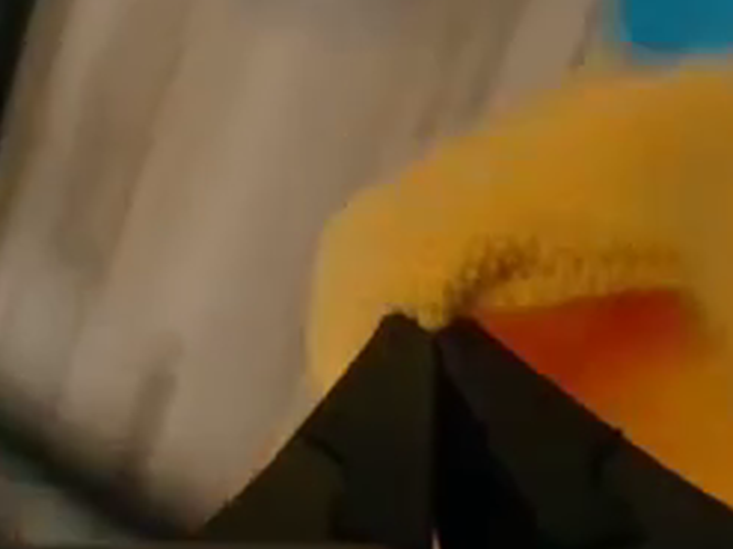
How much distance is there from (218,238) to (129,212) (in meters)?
0.039

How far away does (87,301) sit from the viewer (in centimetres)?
37.5

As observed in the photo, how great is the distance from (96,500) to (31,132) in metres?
0.148

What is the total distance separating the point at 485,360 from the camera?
0.093m

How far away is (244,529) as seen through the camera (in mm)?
61

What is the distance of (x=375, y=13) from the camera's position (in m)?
0.315

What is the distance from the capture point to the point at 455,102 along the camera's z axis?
310 millimetres

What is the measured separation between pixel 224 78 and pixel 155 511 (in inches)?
6.66

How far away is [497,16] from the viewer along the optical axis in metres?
0.301

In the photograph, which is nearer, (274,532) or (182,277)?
(274,532)

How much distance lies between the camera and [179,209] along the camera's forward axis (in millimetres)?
354

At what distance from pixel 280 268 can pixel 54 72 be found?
11.9cm

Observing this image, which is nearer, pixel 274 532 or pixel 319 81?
pixel 274 532

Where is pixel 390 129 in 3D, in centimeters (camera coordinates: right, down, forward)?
(0.8, -4.9, 32.0)

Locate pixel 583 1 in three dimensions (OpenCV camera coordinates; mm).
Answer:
(66, -84, 291)

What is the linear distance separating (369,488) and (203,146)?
0.959ft

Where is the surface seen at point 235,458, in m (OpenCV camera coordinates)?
(-0.049, 0.068, 0.362)

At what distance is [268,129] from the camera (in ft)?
1.103

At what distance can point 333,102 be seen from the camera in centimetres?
32.6

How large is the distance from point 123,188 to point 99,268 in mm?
34
